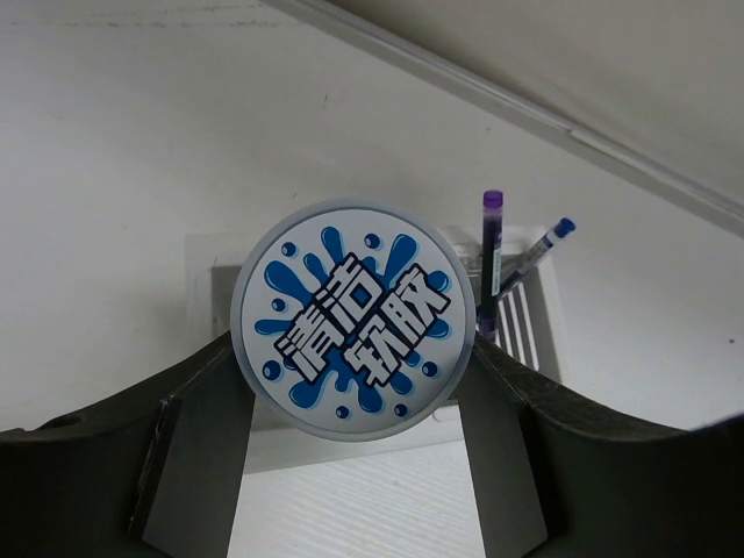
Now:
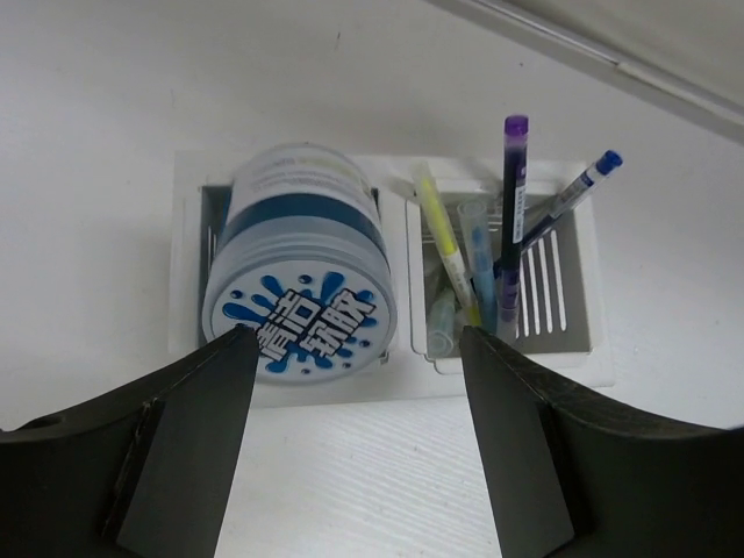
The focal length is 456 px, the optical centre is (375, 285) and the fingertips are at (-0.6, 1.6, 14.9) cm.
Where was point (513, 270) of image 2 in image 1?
[490, 318]
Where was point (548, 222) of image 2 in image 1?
[516, 277]
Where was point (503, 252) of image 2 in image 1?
[483, 304]
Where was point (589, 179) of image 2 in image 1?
[549, 242]
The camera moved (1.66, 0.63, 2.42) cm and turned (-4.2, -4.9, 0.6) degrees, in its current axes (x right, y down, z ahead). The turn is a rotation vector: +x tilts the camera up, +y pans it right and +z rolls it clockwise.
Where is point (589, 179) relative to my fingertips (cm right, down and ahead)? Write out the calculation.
Same point in image 1: (549, 242)
Lens distortion: small
Corrected for the turn = (549, 242) rotated by (4.2, 4.9, -0.6) degrees = (597, 204)
Parallax in y = 204 - 179 = 25 px
Pixels from centre = 204 - 285 = -81 px
Depth = (focal length * move down - pixels from centre * move ahead) / parallax = (456 * 0.63 - (-81) * 2.42) / 25 = (287.28 - (-196.02)) / 25 = 483.3 / 25 = 19.3 cm
Right of the camera = (x - centre x) * depth / focal length = (589 - 375) * 19.3 / 456 = 9.1 cm
Down from the camera = (y - centre y) * depth / focal length = (179 - 285) * 19.3 / 456 = -4.5 cm
Offset = (right, down, depth) - fingertips = (9.1, -4.5, 19.3) - (-0.6, 1.6, 14.9) = (9.7, -6.1, 4.4) cm
Would the fingertips close on that exact spot? no
